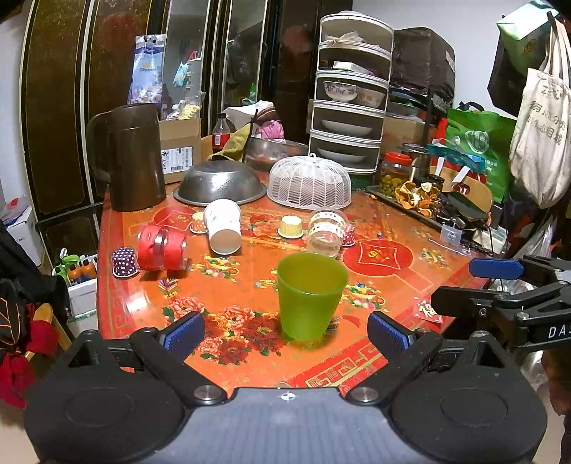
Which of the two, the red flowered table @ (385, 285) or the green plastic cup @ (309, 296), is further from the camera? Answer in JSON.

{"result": "red flowered table"}

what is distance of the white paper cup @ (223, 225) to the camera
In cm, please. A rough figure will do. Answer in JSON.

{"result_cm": 40}

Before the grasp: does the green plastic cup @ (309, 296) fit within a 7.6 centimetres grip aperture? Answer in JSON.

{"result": true}

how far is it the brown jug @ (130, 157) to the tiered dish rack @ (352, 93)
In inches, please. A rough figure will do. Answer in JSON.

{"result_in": 24}

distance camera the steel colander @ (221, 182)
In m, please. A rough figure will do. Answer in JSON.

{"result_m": 0.62}

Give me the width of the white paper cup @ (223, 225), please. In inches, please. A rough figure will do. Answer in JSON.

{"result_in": 2}

